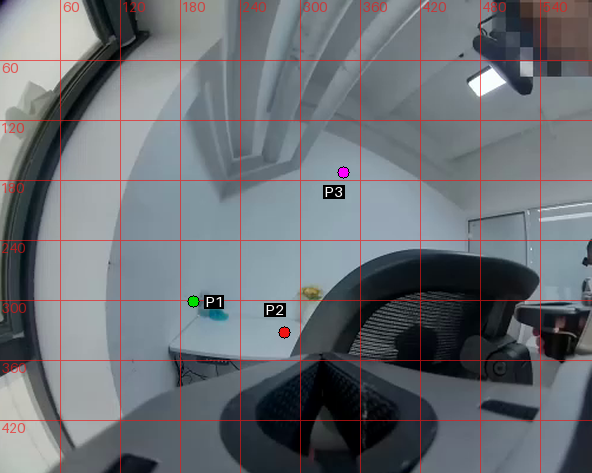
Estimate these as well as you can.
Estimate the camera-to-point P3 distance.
1.57 metres

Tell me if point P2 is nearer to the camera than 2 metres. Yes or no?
yes

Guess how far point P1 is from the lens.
0.93 metres

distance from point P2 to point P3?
1.41 metres

